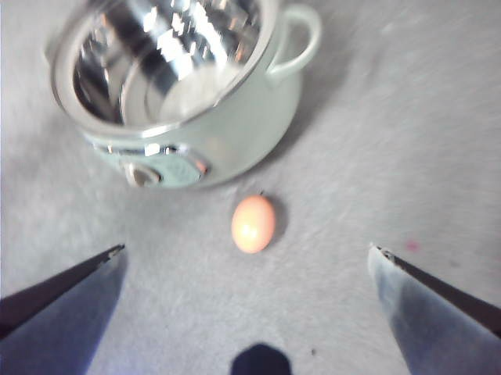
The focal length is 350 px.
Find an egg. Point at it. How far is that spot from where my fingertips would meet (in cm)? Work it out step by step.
Where the fingertips would meet: pixel (256, 254), depth ≈ 13.4 cm
Egg: pixel (253, 223), depth ≈ 34.1 cm
Ahead = object depth - fingertip depth = 34.1 - 13.4 = 20.7 cm
Right of the fingertips ≈ -0.3 cm
Down from the fingertips ≈ 1.0 cm
Distance = sqrt(ahead^2 + right^2 + down^2) = sqrt(20.7^2 + (-0.3)^2 + 1.0^2) = 20.7 cm
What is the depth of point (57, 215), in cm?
45.1
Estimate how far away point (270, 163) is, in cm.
40.2
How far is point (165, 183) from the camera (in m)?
0.35
